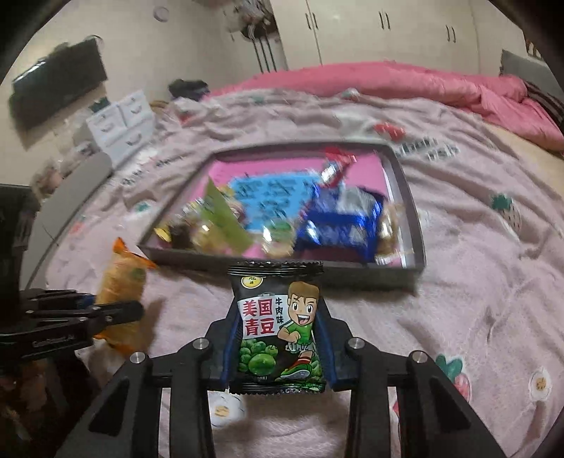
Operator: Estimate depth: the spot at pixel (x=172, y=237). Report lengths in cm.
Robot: 22.0
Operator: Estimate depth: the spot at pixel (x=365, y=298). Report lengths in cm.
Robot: 16.4
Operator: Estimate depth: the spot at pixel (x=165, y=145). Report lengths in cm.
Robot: 53.4
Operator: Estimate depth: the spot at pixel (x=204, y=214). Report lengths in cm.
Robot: 20.9
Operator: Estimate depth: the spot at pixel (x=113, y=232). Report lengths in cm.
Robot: 30.9
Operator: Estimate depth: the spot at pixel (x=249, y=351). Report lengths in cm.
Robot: 9.3
